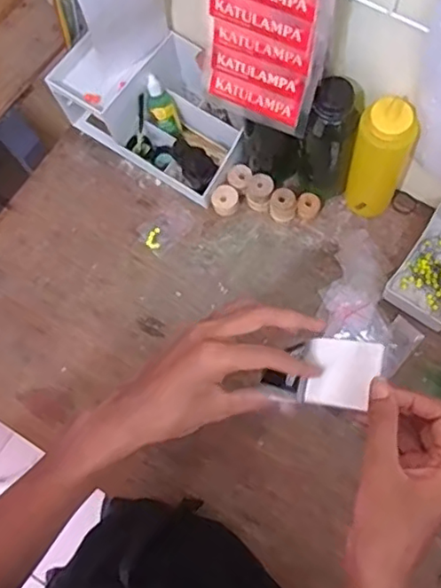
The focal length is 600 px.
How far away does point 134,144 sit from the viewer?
2.621ft

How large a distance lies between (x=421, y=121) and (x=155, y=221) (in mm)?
348

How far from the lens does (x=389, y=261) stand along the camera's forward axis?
726 millimetres

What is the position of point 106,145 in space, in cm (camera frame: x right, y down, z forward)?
(-14.9, -19.8, 80.9)

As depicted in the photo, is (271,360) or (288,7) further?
(288,7)

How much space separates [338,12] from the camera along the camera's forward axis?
0.55 meters

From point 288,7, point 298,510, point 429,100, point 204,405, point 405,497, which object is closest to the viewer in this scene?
point 405,497

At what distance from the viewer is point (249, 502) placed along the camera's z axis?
2.203ft

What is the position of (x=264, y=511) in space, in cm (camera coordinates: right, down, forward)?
(4.9, 23.7, 66.6)

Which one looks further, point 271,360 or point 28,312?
point 28,312

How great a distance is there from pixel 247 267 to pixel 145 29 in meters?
0.30

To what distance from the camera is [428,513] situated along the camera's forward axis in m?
0.38

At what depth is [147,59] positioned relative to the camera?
2.392ft

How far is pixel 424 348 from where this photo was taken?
699 millimetres

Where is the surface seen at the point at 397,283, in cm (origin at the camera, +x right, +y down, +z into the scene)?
(21.2, -1.3, 71.2)

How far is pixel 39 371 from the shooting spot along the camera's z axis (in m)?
0.73

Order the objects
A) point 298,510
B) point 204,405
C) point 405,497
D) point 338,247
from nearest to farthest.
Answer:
point 405,497 → point 204,405 → point 298,510 → point 338,247

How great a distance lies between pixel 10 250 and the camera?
78.4 cm

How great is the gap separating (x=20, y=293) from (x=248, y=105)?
37.0 cm

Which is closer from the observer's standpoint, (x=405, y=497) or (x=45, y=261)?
(x=405, y=497)

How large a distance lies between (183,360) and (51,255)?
400mm

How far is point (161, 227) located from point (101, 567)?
399mm

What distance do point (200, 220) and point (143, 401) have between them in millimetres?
377
